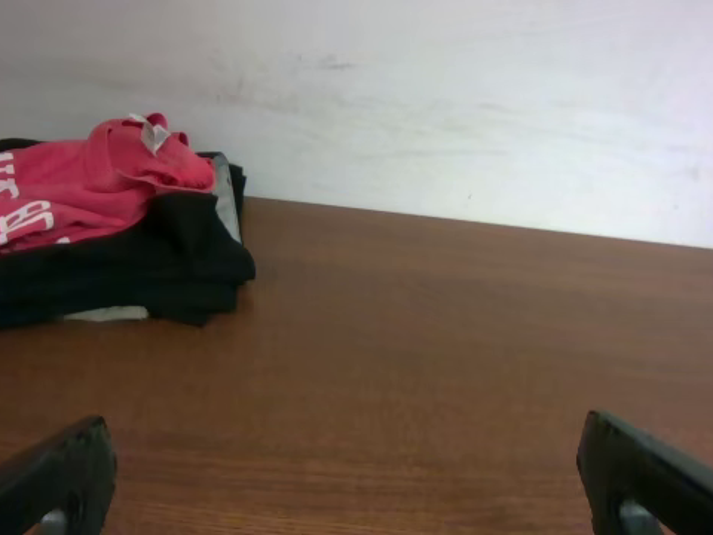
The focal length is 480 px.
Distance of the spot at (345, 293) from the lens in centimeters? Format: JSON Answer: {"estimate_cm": 45.6}
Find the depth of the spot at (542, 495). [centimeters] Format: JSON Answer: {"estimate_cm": 28.9}
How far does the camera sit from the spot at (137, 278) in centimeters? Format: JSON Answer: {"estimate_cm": 38.4}
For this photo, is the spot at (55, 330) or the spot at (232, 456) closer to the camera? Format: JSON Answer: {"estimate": "spot at (232, 456)"}
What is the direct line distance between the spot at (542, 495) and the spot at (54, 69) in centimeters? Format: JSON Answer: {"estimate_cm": 65.7}
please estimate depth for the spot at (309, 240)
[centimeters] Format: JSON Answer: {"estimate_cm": 54.2}
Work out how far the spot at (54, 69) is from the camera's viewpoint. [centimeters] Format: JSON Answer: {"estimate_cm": 56.0}
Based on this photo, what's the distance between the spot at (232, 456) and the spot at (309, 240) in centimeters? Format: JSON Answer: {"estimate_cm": 29.3}
